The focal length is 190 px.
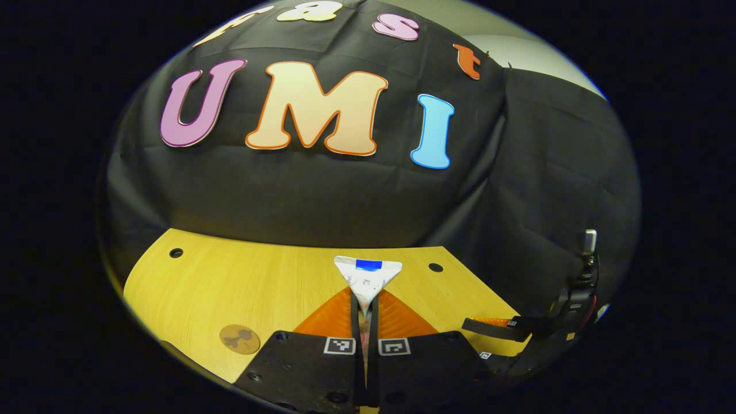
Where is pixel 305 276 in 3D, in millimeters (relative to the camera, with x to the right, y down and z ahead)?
(-162, 195, 430)

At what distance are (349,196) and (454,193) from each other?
0.427m

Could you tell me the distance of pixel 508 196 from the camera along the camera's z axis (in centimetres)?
63.9

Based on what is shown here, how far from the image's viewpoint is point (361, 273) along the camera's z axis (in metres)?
0.130

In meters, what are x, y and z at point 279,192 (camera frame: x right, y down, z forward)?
(-0.239, -0.054, 0.456)

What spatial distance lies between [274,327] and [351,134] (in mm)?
551

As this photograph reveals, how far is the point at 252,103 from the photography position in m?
0.316

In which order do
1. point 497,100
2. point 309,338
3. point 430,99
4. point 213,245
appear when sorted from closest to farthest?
1. point 309,338
2. point 213,245
3. point 430,99
4. point 497,100

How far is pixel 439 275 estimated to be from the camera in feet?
1.817

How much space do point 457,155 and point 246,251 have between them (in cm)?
79.5

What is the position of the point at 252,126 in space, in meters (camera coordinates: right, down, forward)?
(-0.287, -0.237, 0.347)

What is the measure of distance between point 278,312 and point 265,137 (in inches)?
18.16

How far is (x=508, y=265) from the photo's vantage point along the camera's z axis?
24.93 inches

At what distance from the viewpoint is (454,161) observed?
609 mm

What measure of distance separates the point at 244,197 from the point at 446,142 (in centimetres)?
67.1

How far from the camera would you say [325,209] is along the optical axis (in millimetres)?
519

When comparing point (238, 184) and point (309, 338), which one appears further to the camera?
point (238, 184)

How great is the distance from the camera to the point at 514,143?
0.589 m

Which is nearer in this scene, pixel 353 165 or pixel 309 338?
pixel 309 338

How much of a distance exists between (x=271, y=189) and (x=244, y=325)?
0.386 meters

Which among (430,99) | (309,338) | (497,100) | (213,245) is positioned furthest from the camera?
(497,100)

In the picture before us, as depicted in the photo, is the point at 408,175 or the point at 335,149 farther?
the point at 408,175

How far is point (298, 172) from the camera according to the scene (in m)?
0.452
